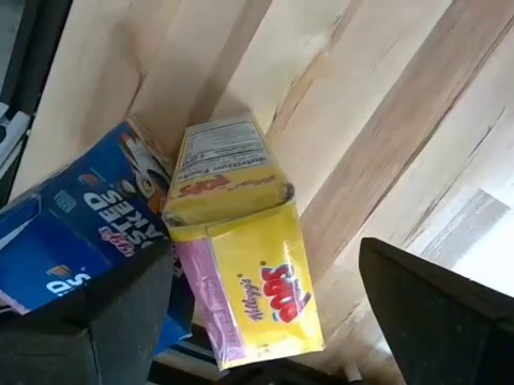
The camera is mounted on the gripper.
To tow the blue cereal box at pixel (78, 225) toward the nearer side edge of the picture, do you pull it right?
no
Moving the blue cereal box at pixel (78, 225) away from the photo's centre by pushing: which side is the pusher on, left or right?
right
